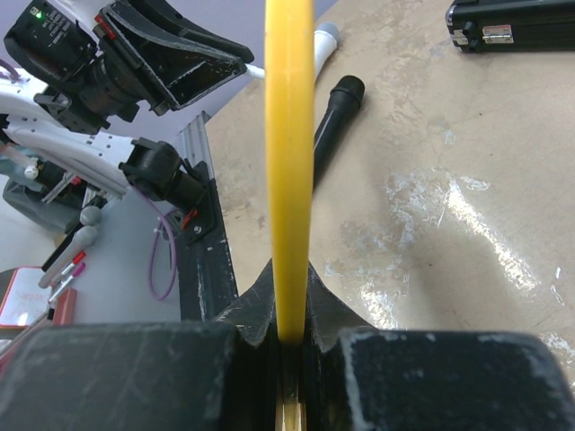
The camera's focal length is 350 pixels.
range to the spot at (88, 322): 0.714 m
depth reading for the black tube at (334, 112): 0.504 m
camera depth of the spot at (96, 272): 0.801 m
